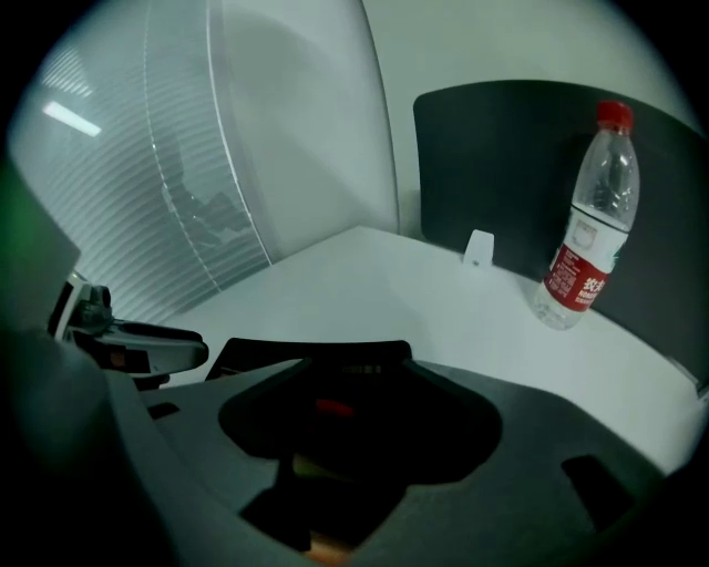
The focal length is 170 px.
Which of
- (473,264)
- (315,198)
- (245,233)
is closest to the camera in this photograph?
(473,264)

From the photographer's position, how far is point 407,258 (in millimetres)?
288

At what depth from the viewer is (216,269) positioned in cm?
33.6

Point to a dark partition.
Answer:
(499,166)

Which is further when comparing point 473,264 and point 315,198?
point 315,198

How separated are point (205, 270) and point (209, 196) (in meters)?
0.172

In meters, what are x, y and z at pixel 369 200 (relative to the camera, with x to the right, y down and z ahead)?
(0.042, -0.250, 0.495)

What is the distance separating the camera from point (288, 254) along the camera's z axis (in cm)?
41.4

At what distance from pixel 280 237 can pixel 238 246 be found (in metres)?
0.106

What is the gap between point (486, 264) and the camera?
0.210 metres

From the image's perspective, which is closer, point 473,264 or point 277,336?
point 277,336

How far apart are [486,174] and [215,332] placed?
461mm

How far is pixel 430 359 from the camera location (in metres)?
0.142

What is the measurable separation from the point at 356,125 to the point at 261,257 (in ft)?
1.452

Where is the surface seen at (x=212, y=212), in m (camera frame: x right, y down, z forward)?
(-0.317, -0.150, 0.285)

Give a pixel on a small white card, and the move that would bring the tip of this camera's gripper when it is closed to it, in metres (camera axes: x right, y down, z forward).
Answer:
(480, 247), offset (0.188, -0.101, 0.103)

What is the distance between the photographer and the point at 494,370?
114 millimetres

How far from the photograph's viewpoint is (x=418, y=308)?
194mm

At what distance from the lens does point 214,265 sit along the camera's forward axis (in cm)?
32.9
